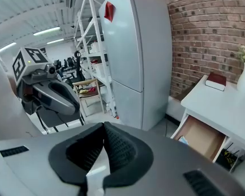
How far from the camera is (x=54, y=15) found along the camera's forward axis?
70.49 inches

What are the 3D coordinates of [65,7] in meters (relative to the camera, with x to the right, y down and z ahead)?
(-1.723, -2.917, 1.420)

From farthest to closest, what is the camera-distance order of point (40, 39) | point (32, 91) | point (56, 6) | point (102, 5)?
point (40, 39) → point (56, 6) → point (102, 5) → point (32, 91)

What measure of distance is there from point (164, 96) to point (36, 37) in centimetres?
664.9

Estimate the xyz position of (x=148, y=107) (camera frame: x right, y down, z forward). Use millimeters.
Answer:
(293, 115, 997)

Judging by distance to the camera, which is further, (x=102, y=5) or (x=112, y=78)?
(x=112, y=78)

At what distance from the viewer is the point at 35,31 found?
2089 mm

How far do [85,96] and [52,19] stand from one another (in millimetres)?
4244

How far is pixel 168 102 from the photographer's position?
1328mm

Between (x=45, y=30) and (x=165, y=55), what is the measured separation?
465.2 cm

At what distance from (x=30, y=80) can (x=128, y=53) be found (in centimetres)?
71.6

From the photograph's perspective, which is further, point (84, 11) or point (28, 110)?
point (84, 11)

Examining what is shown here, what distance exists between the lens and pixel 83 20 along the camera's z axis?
4.489ft

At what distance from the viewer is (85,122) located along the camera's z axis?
4.941 feet

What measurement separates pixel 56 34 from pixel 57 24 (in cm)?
101.3

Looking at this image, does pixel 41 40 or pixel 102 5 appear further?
pixel 41 40

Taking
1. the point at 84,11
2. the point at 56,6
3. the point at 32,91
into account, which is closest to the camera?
the point at 32,91

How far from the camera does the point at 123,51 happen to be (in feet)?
2.359

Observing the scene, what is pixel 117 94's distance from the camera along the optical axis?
1.225 m

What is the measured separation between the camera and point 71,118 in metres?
0.882

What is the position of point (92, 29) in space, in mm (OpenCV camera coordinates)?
(-477, -1147, 1094)

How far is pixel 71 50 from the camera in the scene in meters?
4.722

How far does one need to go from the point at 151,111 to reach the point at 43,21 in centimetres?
509.1
